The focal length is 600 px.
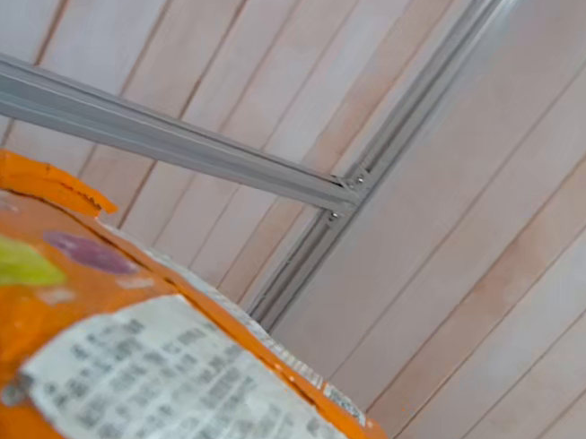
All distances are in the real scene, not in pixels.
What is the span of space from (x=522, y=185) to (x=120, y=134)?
0.45 m

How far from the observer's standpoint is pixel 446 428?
74.3 cm

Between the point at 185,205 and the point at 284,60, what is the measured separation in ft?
0.60

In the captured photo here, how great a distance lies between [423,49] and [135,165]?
1.191 feet

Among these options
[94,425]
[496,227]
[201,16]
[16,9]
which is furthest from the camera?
[496,227]

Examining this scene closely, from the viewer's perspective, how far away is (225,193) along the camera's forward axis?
2.425ft

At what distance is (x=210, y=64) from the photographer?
2.040ft

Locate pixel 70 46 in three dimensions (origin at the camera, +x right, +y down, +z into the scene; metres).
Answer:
(-0.163, -0.119, 0.546)

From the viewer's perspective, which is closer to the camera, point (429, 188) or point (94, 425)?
point (94, 425)

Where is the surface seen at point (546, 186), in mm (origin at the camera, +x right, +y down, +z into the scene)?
(310, -38, 705)

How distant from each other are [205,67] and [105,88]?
0.304 ft

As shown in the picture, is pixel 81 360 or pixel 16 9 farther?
pixel 16 9

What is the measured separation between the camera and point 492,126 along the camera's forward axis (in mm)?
755

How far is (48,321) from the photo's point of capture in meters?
0.08

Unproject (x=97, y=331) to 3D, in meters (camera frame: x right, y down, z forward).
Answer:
(-0.023, 0.014, 0.080)

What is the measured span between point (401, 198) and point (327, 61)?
20.6 cm

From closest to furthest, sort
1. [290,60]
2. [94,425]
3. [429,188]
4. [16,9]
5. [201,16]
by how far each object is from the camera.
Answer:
1. [94,425]
2. [16,9]
3. [201,16]
4. [290,60]
5. [429,188]

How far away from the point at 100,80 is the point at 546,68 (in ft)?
1.60

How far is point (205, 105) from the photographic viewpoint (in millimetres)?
648

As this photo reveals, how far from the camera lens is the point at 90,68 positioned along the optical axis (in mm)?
563

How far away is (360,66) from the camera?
2.384 ft

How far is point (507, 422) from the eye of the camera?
696 mm
